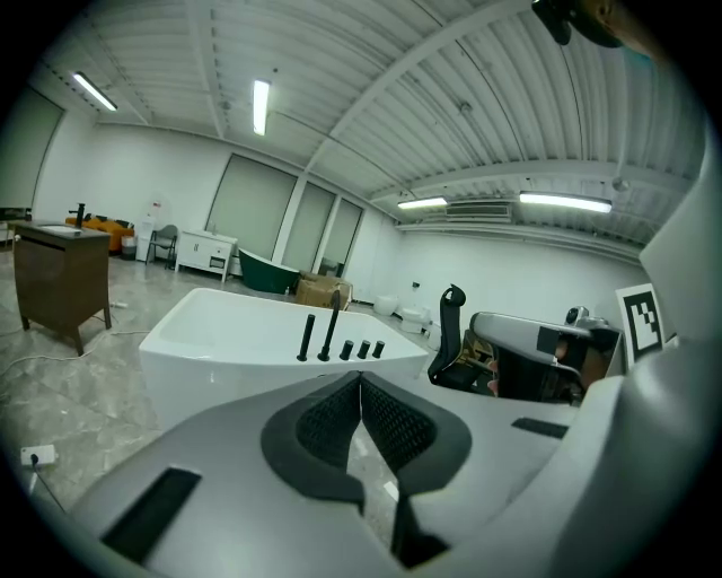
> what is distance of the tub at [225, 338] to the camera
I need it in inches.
38.5 in
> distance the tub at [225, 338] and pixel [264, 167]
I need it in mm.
3883 mm
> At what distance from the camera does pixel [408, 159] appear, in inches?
94.4 in
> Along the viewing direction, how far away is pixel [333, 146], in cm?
253.3 cm
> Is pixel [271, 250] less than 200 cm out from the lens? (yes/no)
no
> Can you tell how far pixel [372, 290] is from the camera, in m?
5.239 m
